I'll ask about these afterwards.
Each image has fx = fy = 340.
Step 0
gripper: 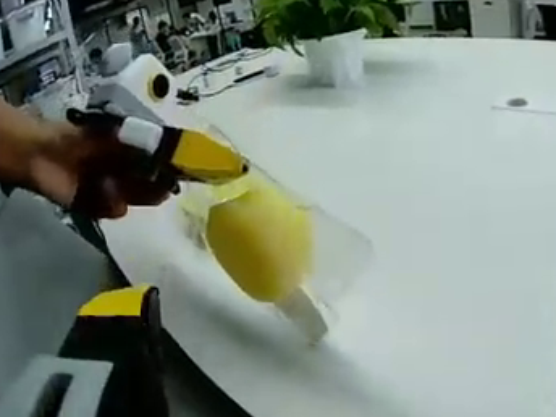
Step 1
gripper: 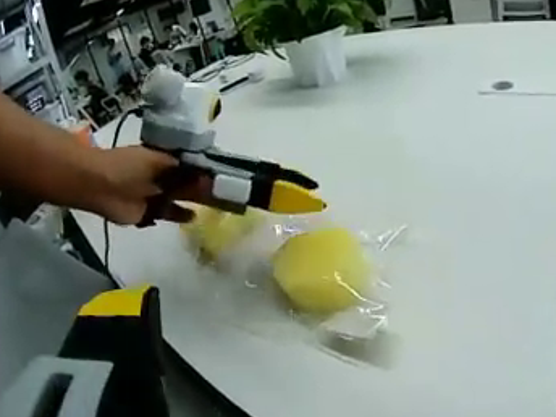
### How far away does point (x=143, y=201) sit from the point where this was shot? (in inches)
12.1

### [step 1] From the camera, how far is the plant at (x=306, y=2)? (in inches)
24.4

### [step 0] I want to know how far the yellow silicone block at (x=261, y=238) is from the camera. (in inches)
7.7

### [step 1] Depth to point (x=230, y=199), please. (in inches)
12.4

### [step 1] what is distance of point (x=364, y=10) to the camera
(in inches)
27.4

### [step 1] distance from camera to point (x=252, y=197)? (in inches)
12.8

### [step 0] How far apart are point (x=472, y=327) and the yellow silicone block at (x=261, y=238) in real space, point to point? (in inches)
6.7

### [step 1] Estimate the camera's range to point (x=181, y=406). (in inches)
9.8

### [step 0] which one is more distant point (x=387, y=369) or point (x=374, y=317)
point (x=374, y=317)

